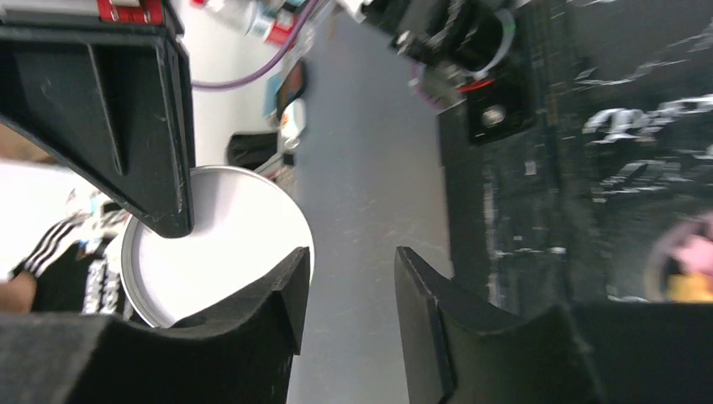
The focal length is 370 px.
<question>For this photo, is the point at (429, 56) or the point at (209, 259) closer to the camera? Use a full sentence.</question>
<answer>Of the point at (429, 56) and the point at (209, 259), the lower depth value goes to the point at (209, 259).</answer>
<question>Please report the distance between the lens and the lid at pixel (220, 237). Use a full sentence.</question>
<answer>The camera is separated from the lid at pixel (220, 237) by 6.6in.</answer>
<question>Which one is farther, camera-wise: the point at (347, 205) or the point at (633, 264)? Use a full sentence.</question>
<answer>Between the point at (347, 205) and the point at (633, 264), the one lying at greater depth is the point at (347, 205).</answer>
<question>Given the point at (661, 250) and the point at (195, 229), return the one farther from the camera. Use a full sentence.</question>
<answer>Comparing the point at (195, 229) and the point at (661, 250), the more distant object is the point at (661, 250).</answer>
<question>Estimate the distance between the camera and the point at (414, 353). Tell me briefly.</question>
<answer>The point at (414, 353) is at a depth of 3.8in.</answer>
